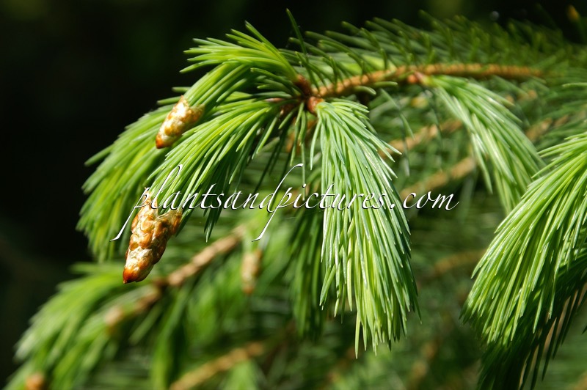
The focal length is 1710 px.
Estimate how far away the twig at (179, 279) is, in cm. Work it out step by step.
Edges: (105, 324), (243, 235)
Physical size ≈ 6.1 cm
Size in pixels = √((243 - 105)² + (324 - 235)²) = 164 px
Distance from the camera = focal length × physical size / size in pixels = 1710 × 6.1 / 164 = 63.6 cm
